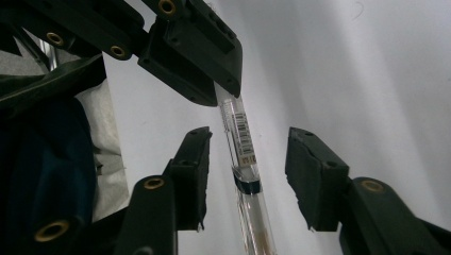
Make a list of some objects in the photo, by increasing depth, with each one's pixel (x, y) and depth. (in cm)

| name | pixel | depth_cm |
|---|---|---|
| dark blue cloth | [47, 163] | 30.1 |
| white fabric | [113, 194] | 33.0 |

